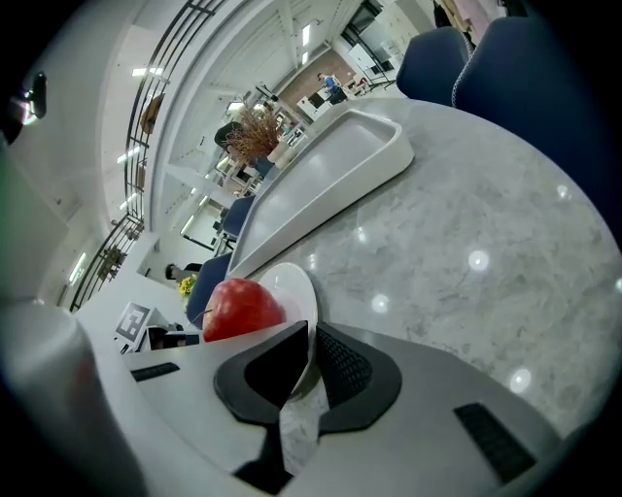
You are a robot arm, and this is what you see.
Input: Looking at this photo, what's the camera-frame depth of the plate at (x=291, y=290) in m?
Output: 0.148 m
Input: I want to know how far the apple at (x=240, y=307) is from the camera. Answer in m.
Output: 0.121 m
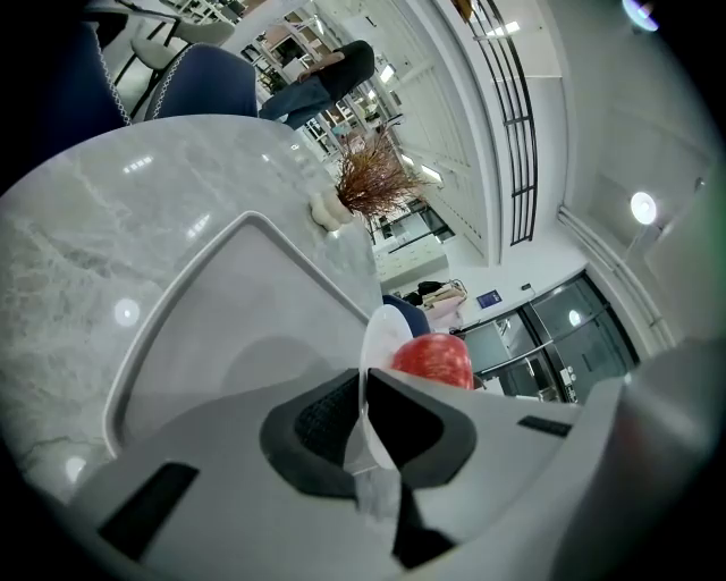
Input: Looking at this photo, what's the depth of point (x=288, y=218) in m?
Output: 0.294 m
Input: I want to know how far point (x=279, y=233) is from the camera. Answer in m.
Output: 0.212 m
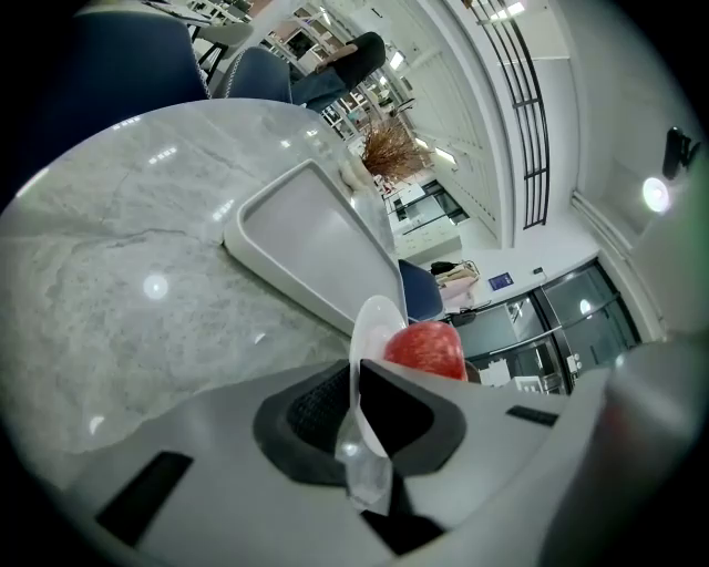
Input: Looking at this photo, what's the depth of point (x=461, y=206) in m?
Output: 4.074 m
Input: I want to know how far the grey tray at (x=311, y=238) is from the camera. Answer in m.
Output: 0.230 m
